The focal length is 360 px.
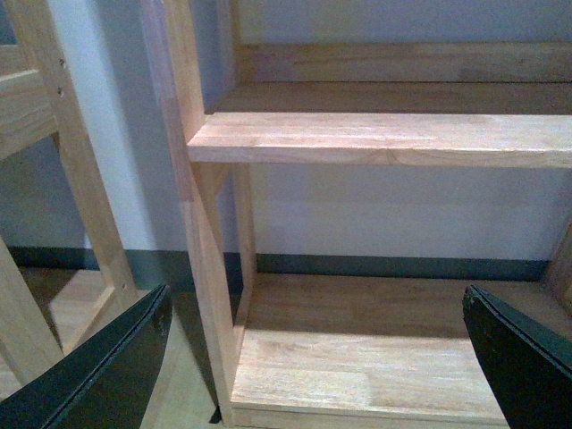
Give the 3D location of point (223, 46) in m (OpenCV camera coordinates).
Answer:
(-0.089, -0.246, 0.506)

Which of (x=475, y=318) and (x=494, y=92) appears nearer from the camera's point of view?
(x=475, y=318)

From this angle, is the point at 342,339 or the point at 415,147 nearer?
the point at 415,147

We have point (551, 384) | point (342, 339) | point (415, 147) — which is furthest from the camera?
point (342, 339)

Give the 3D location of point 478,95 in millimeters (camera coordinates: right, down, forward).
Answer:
(252, -161, 461)

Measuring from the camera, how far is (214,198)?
39.6 cm

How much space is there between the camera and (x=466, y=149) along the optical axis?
0.301 meters

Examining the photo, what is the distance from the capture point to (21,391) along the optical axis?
6.3 centimetres

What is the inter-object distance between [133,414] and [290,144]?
0.257 meters

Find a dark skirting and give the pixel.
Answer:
(402, 264)

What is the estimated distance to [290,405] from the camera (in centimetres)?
53.1

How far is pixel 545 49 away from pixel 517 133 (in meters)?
0.279

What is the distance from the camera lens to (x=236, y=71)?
52.5 cm

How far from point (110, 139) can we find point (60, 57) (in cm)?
14.7

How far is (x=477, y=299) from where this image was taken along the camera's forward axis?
93mm

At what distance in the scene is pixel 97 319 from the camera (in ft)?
2.125

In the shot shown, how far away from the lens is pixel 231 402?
1.772 feet

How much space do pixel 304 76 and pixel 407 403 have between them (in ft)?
1.703
